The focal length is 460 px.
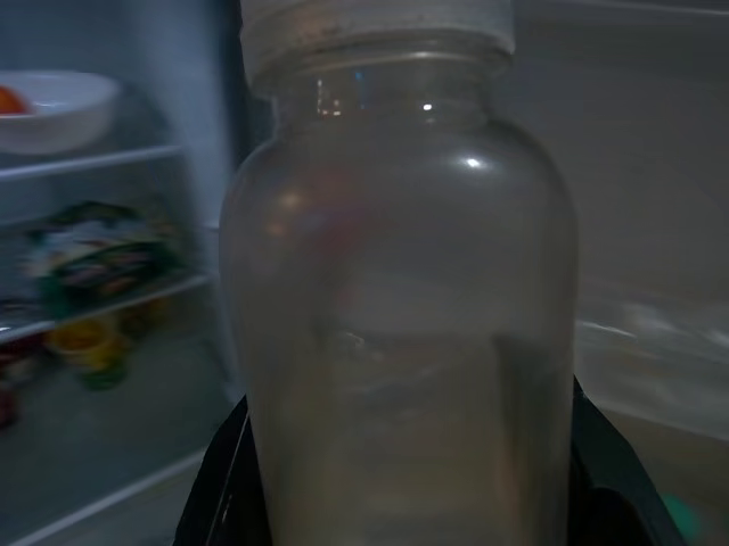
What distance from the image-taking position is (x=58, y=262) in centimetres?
52.5

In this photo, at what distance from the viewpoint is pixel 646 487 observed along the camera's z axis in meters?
0.06

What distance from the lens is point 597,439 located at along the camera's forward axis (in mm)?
68

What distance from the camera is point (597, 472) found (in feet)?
0.22

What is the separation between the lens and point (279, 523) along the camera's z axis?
72 mm

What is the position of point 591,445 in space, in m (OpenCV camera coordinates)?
(0.034, 0.027, 0.068)

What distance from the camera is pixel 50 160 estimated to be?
0.45 m

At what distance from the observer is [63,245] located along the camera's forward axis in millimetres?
537

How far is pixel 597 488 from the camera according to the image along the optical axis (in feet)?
0.22

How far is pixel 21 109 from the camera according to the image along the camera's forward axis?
1.396ft
